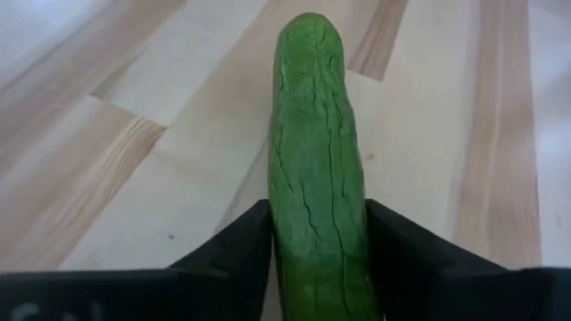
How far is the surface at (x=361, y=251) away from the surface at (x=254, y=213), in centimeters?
3.5
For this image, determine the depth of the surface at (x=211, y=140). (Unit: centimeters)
13.8
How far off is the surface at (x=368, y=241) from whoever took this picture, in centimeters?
8.9
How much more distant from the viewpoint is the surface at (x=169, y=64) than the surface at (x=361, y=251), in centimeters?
7.4
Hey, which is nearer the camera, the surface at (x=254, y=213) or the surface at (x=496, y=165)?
surface at (x=254, y=213)
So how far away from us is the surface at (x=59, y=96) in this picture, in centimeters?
14.1
